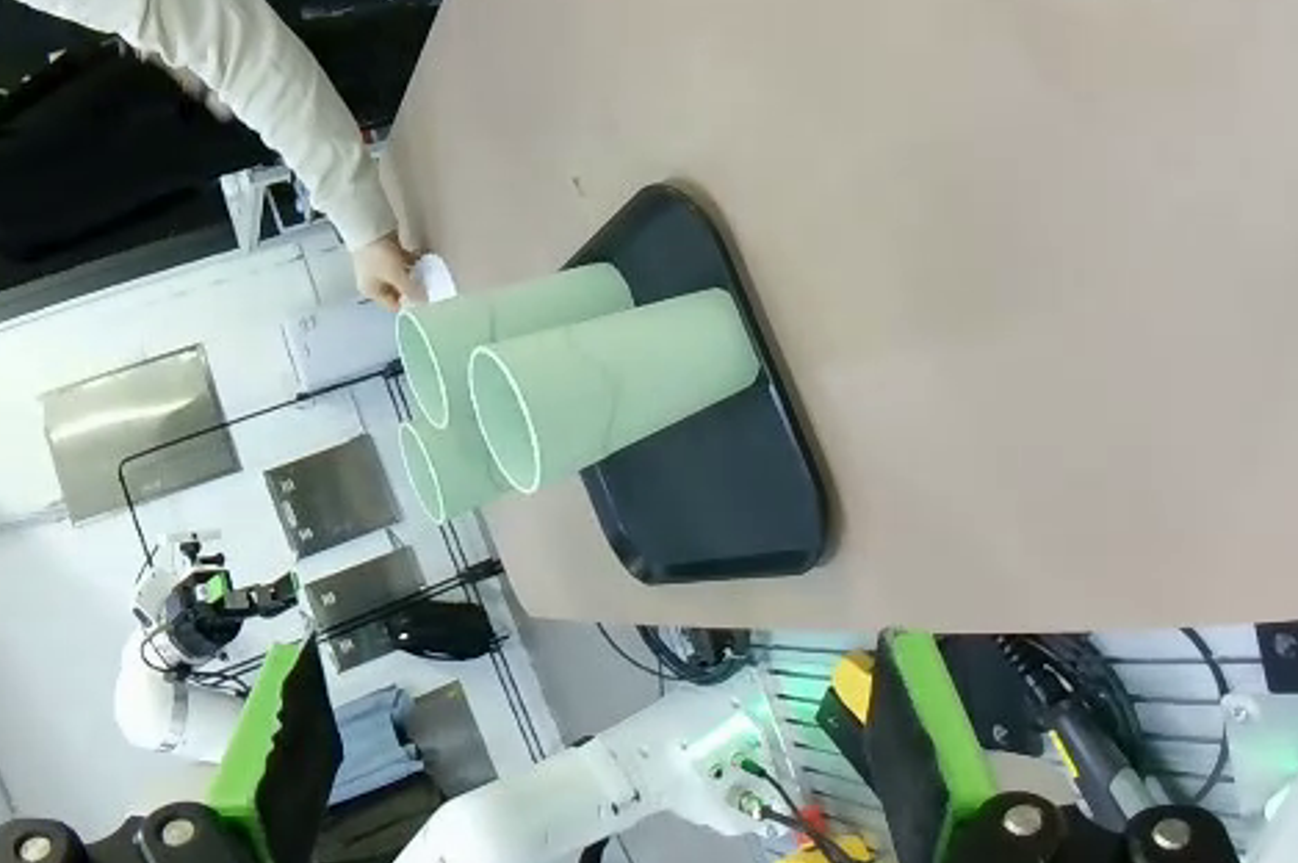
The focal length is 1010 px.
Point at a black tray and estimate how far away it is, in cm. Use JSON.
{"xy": [720, 496], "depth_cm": 69.7}
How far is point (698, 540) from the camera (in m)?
0.75
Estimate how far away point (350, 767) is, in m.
3.97
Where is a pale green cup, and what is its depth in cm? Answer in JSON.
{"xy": [565, 396], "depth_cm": 53.2}
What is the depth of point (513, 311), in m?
0.68
